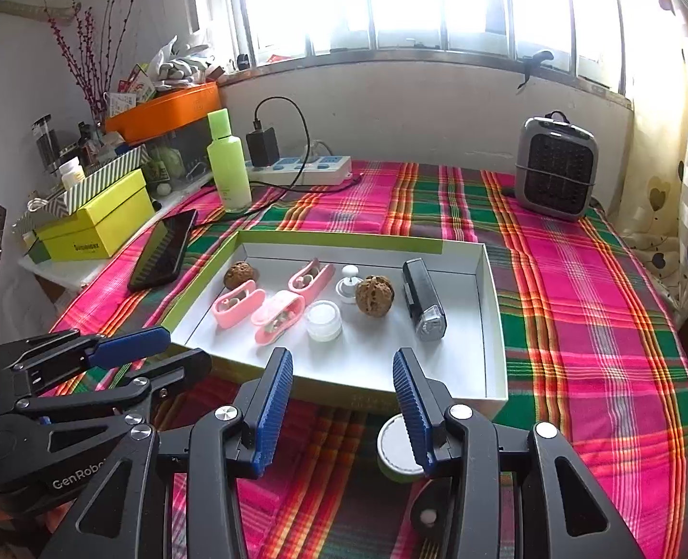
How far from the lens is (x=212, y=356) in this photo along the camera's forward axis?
172mm

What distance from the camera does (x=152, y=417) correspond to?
92 millimetres

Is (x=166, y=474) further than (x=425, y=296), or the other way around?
(x=425, y=296)

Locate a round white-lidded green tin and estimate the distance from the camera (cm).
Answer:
(397, 450), 12.4 cm

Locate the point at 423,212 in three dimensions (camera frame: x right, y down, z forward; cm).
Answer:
(9.9, -8.3, 35.5)

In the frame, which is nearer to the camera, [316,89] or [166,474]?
[166,474]

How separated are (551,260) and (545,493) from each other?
0.293 m

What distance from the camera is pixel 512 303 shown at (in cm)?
22.6

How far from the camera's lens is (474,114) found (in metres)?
0.472

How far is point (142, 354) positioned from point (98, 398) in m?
0.072

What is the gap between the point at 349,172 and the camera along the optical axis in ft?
1.562

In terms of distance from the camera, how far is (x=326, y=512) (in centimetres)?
12.5

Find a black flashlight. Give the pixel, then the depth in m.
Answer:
[422,299], 0.205 m

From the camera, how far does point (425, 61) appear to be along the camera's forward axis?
43.6cm

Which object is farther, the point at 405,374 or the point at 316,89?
the point at 316,89

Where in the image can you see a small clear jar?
[324, 320]

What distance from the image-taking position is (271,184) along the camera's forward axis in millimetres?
434

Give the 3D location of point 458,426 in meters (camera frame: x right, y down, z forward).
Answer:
(0.033, 0.042, 0.072)

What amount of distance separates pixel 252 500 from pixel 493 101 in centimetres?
66.0

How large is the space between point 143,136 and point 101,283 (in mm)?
343
